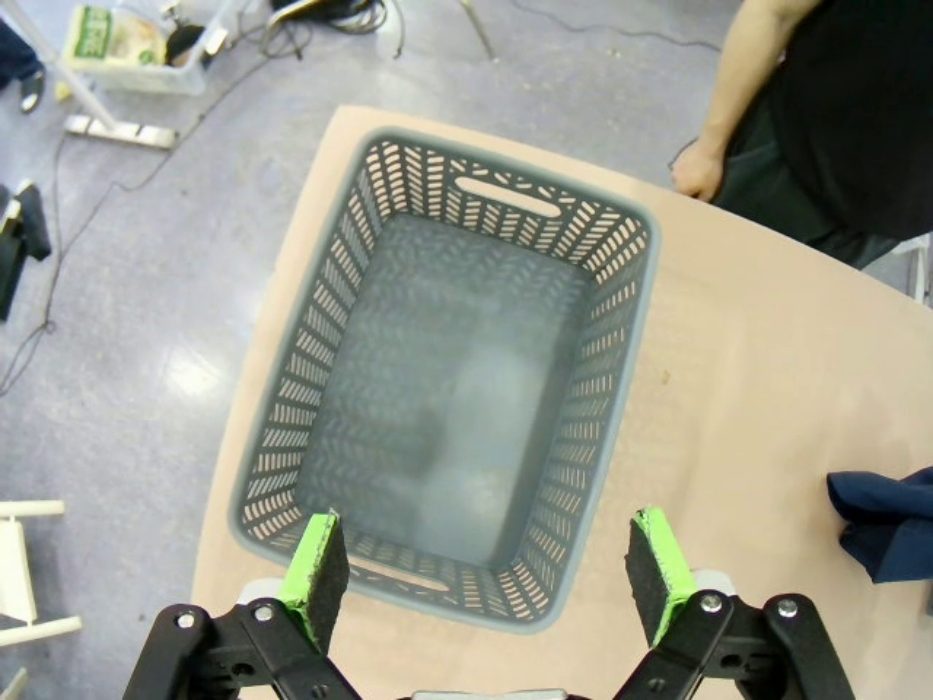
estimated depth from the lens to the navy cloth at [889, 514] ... 37.6 centimeters
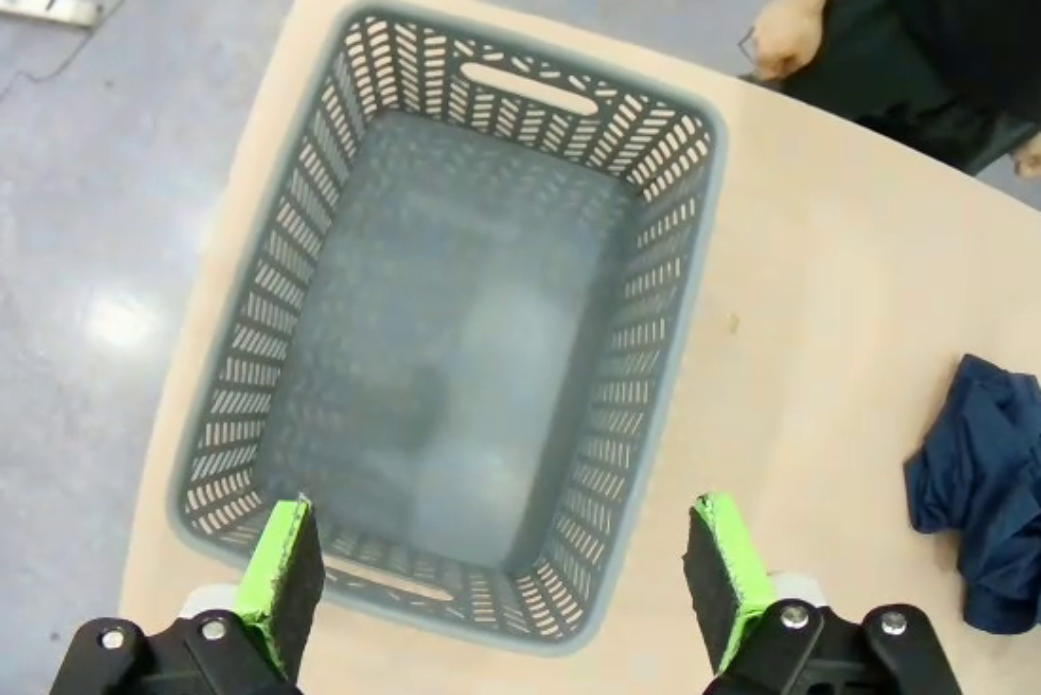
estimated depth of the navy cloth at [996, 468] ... 39.2 centimeters
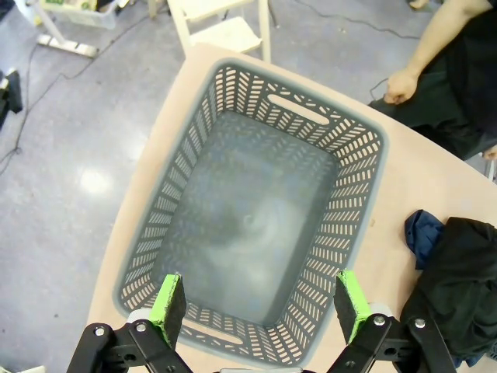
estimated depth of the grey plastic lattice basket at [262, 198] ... 40.5 centimeters
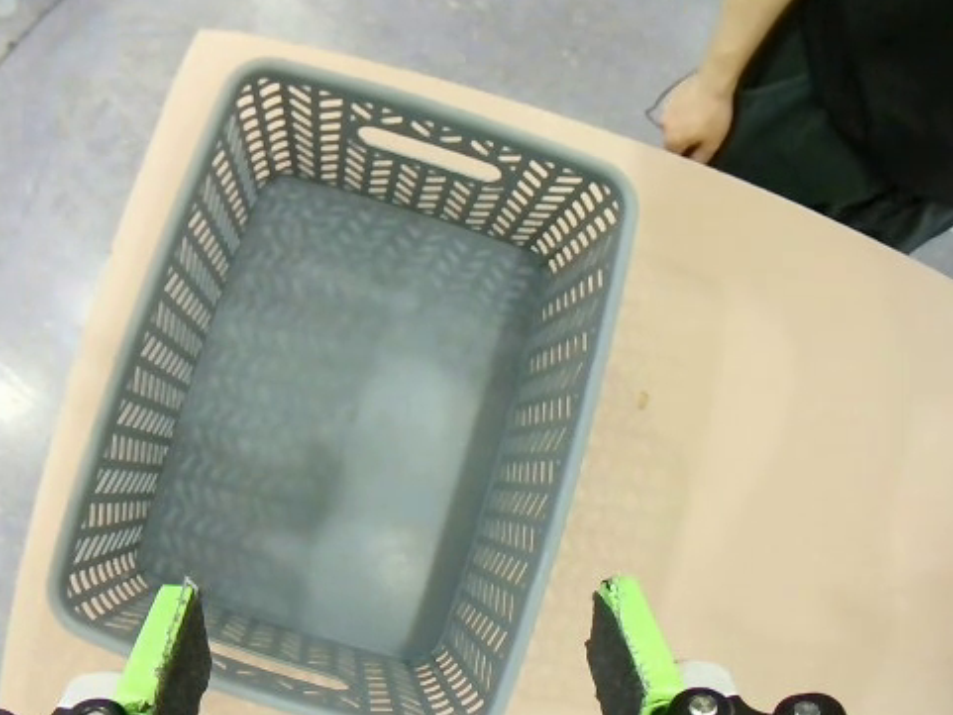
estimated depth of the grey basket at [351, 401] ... 45.2 centimeters
